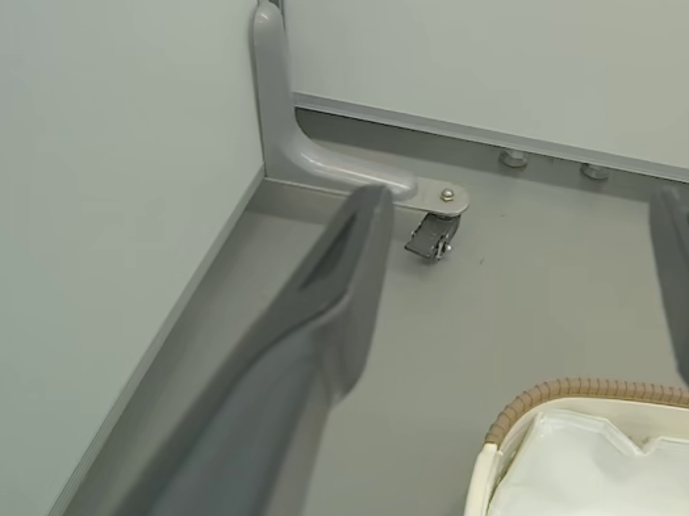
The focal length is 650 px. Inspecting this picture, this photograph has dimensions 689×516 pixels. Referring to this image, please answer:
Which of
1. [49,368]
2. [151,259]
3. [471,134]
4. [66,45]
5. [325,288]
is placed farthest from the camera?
[471,134]

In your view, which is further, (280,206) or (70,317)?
(280,206)

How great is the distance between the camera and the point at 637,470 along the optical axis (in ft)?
1.452

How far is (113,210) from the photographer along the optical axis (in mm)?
434

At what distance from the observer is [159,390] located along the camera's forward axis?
2.005 feet

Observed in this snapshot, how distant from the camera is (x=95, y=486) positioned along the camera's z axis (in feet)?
1.833

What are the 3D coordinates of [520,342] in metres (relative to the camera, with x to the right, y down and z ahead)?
(0.173, 0.084, 0.626)

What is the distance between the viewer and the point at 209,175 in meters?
0.555

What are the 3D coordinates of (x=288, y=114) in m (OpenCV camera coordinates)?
(-0.051, -0.138, 0.631)

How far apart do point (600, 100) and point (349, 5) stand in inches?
11.41

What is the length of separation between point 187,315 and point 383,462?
235 mm

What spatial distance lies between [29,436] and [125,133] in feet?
0.589

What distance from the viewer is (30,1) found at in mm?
316

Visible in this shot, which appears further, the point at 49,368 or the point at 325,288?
the point at 49,368

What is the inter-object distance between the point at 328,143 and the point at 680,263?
759 millimetres

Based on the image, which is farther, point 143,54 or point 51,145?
point 143,54

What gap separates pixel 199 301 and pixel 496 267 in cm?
30.0

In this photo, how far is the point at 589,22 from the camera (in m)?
0.589

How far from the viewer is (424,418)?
580mm

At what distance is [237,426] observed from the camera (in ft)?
0.242

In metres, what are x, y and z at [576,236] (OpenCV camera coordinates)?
(0.271, -0.022, 0.719)

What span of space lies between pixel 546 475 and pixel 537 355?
0.188 meters

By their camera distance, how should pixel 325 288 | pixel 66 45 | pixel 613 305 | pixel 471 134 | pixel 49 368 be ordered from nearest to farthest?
pixel 325 288
pixel 66 45
pixel 49 368
pixel 613 305
pixel 471 134
